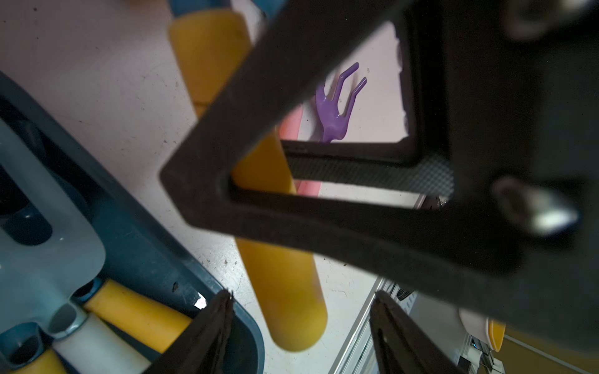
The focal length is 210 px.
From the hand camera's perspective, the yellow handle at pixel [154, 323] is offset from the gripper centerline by 5.4 centimetres down.
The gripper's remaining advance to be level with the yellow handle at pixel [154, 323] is 2.3 centimetres.
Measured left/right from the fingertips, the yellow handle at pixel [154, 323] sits 9.8 centimetres left.
